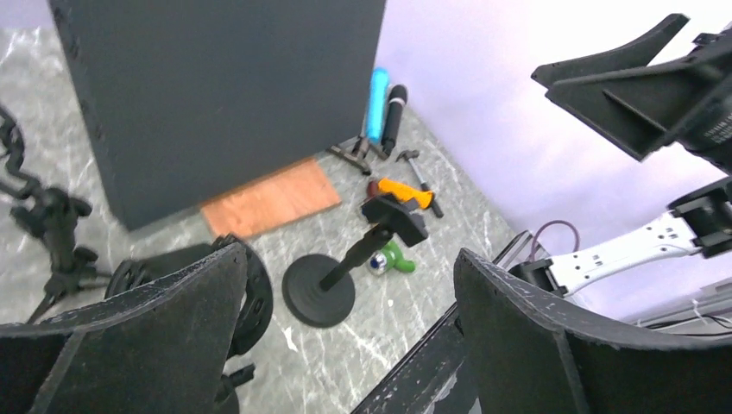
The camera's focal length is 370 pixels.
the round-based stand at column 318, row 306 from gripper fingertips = 0.389m
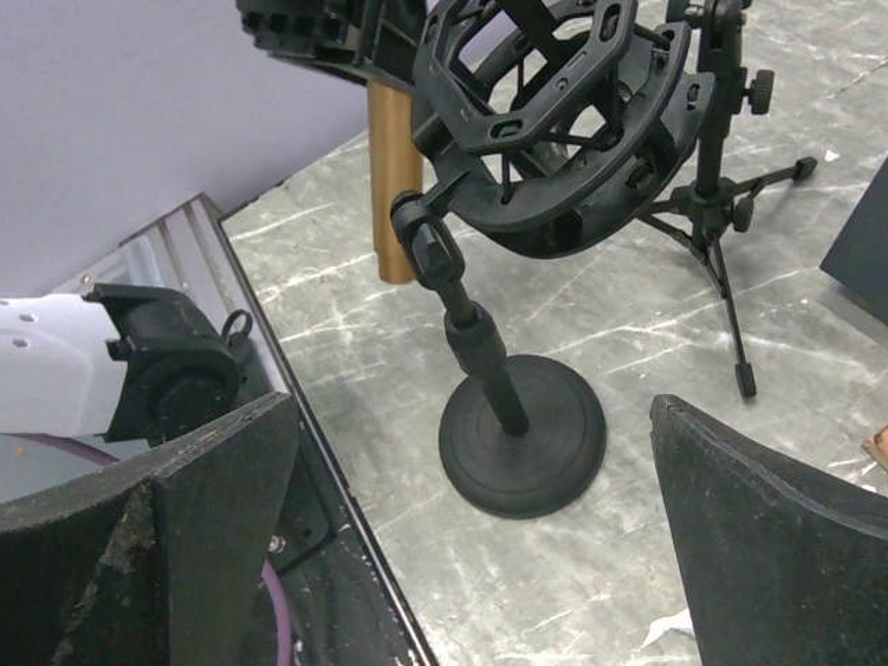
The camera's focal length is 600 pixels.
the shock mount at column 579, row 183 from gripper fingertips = 0.068m
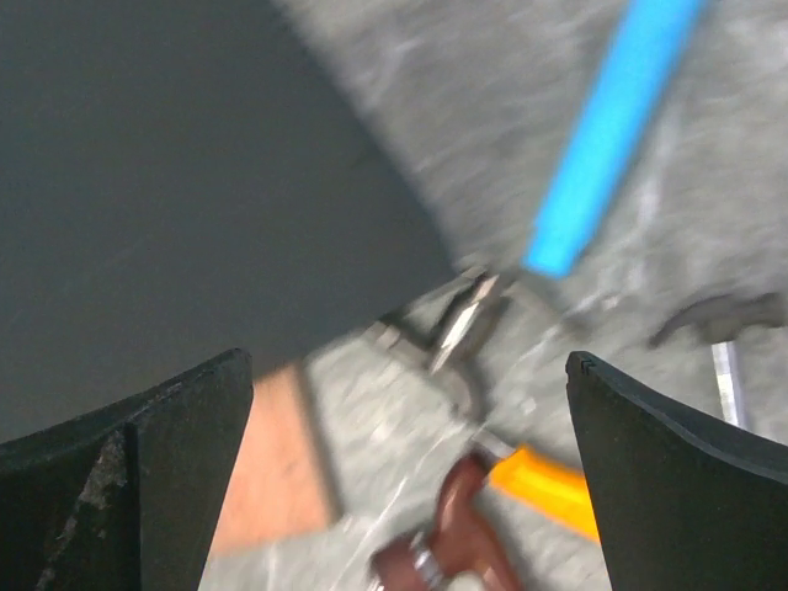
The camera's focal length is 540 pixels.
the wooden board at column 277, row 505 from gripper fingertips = 0.215m
